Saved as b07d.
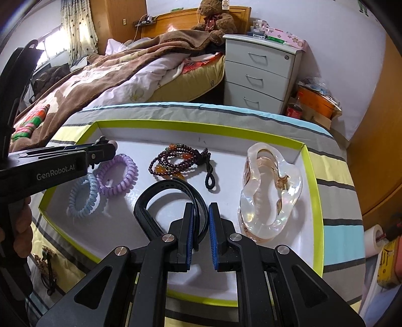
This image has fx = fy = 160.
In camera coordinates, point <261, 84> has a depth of seventy-one centimetres.
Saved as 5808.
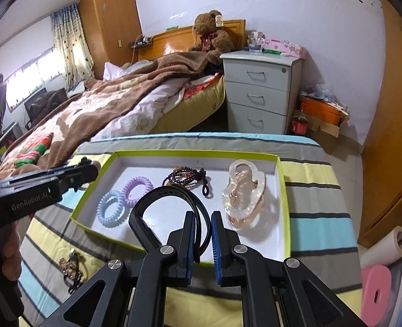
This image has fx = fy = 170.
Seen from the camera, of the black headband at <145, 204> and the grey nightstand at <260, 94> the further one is the grey nightstand.
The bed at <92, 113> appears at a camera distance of seventy-two centimetres.
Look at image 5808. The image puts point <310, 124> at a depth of eighty-eight centimetres.
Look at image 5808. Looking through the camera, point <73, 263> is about fifteen centimetres away.
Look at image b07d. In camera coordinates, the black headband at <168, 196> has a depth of fourteen centimetres.
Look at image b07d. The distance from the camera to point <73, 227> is twelve centimetres.
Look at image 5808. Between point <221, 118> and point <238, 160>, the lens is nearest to point <238, 160>.
